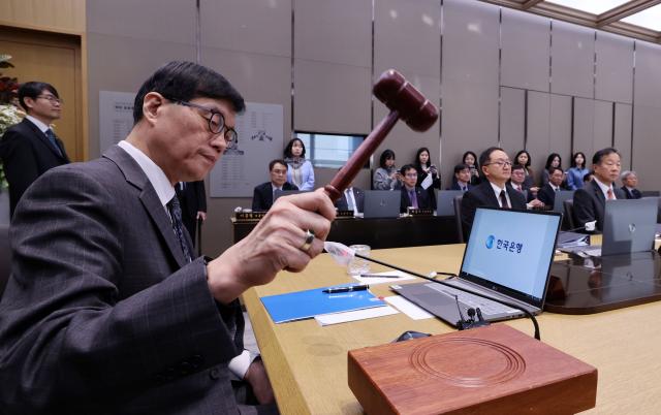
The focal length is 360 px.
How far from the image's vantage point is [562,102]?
6.85 meters

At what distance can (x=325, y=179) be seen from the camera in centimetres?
538

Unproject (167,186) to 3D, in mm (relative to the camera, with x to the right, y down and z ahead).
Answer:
(-405, -53, 891)

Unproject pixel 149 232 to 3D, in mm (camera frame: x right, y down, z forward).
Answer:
(-373, 52, 737)

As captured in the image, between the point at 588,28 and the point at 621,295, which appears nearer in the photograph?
the point at 621,295

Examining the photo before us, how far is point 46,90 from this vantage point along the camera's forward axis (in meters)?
2.82

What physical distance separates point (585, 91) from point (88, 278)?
8.77 metres

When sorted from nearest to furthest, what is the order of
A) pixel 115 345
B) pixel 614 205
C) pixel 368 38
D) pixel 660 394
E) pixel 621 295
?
pixel 115 345
pixel 660 394
pixel 621 295
pixel 614 205
pixel 368 38

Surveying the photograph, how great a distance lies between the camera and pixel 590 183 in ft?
10.8

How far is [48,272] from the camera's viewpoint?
1.77 ft

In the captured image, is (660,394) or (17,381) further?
(660,394)

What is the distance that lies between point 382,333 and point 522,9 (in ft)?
23.1

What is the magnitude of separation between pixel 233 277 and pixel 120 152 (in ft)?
1.68

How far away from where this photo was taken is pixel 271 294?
1.25 m

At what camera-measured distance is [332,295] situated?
1216 millimetres

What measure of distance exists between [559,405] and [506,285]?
62 cm

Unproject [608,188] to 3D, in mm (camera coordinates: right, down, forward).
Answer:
(2586, -178, 3324)

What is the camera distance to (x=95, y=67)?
417 cm

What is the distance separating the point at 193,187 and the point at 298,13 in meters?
2.95

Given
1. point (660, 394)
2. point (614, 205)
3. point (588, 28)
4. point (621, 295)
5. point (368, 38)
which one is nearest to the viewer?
point (660, 394)

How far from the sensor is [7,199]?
10.4ft

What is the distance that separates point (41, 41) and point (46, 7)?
1.23ft
